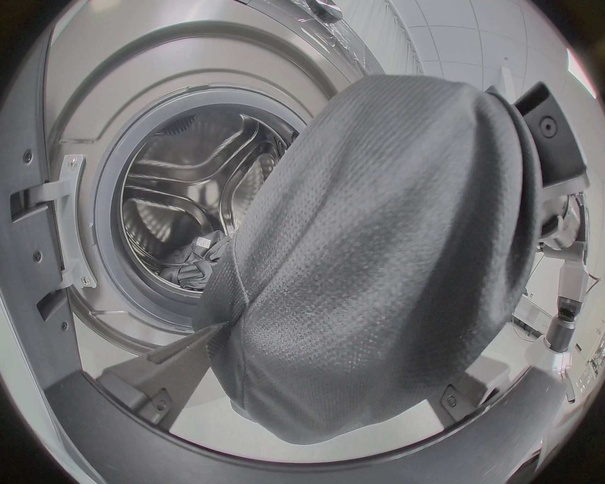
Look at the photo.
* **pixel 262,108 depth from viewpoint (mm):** 139
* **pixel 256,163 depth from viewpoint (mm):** 454
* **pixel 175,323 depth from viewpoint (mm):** 176
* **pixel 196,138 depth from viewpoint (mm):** 316
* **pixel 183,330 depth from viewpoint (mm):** 184
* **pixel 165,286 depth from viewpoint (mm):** 203
